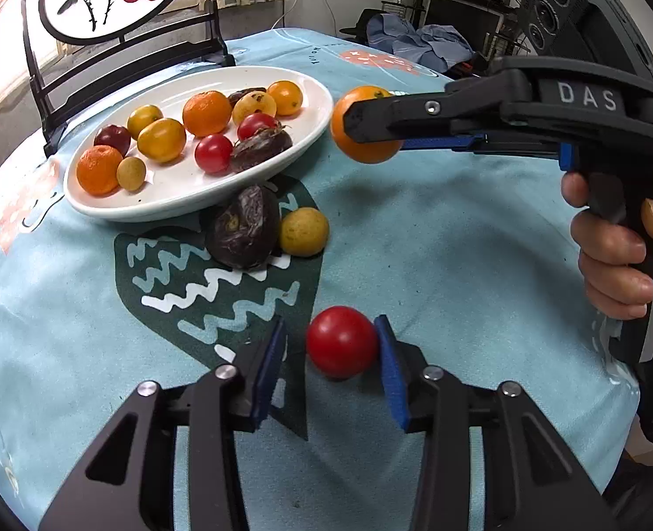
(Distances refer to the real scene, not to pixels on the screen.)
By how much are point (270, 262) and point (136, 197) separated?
4.76 inches

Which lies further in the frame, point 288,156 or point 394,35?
point 394,35

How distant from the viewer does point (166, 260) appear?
13.9cm

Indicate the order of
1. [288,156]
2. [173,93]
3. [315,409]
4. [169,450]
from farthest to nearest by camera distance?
1. [173,93]
2. [288,156]
3. [315,409]
4. [169,450]

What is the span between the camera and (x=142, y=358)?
11.1 centimetres

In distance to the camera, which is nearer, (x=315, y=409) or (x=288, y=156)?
(x=315, y=409)

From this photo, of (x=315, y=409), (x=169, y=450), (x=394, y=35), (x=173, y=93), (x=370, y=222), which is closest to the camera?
(x=169, y=450)

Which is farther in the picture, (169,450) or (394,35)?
(394,35)

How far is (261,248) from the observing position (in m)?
0.129

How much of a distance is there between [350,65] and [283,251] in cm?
34.0

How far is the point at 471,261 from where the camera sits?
15.3 cm

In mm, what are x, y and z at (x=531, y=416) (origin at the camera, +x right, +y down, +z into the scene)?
(57, 43, 50)

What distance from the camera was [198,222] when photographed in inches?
6.25

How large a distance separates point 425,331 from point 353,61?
41.1 centimetres

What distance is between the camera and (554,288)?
0.142m

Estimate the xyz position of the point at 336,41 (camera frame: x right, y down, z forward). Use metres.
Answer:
(0.020, -0.459, 0.415)

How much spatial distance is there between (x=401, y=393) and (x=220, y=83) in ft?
1.148

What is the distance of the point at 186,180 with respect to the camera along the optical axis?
0.563 ft

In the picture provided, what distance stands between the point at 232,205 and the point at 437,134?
104 millimetres

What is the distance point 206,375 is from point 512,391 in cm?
9.1

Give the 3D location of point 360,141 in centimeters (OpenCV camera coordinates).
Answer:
(1.4, -5.0, 10.2)

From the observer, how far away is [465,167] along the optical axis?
0.670ft

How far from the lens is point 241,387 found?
7.1 cm
